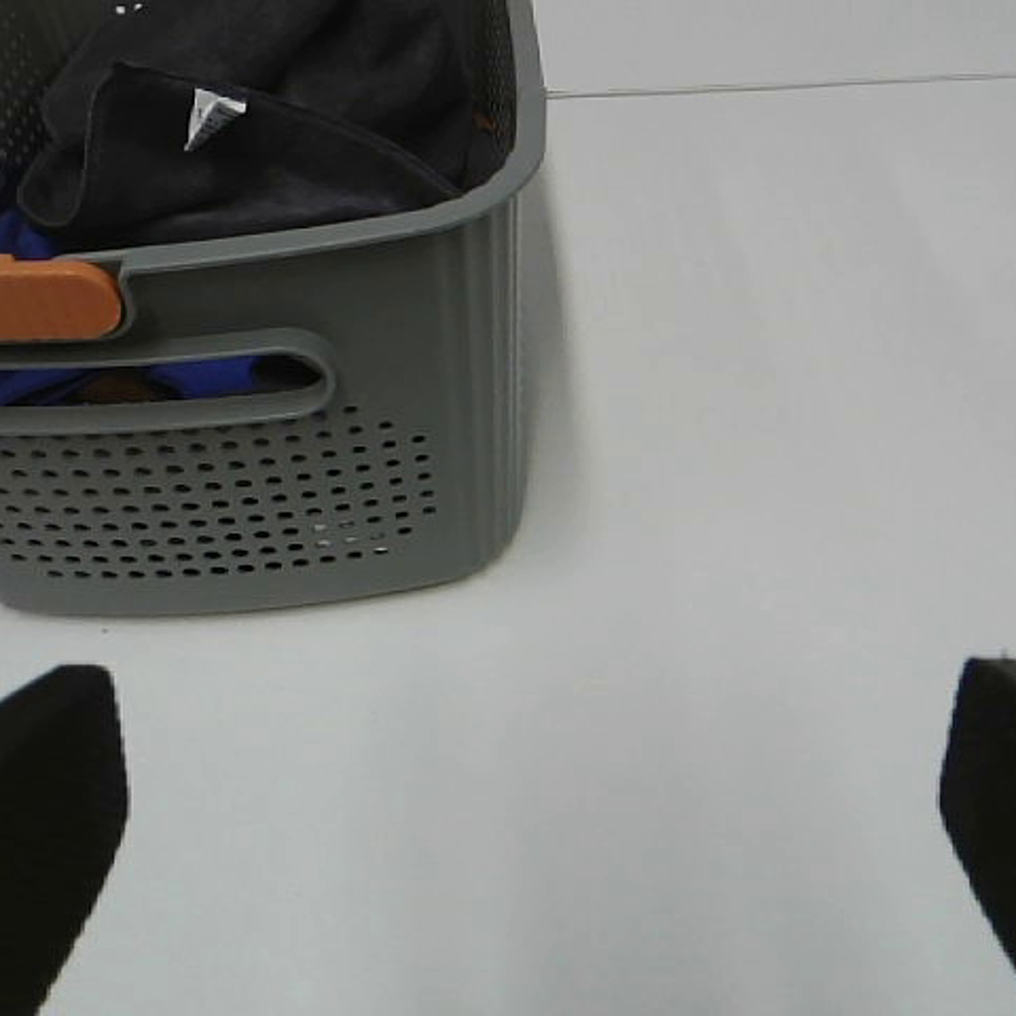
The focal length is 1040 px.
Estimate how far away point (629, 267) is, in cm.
57.5
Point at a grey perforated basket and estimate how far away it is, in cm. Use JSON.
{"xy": [367, 481], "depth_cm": 36.8}
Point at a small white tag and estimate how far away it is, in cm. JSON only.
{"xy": [212, 111], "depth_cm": 44.7}
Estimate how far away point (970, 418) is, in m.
0.494
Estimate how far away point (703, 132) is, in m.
0.668
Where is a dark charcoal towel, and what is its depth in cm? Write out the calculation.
Location: (358, 128)
Edges: (50, 129), (472, 97)
Apparent size = sqrt((472 - 50)**2 + (129 - 97)**2) = 423 px
True size ~ 20.9 cm
Depth = focal length * true size / apparent size = 1040 * 20.9 / 423 = 51.4 cm
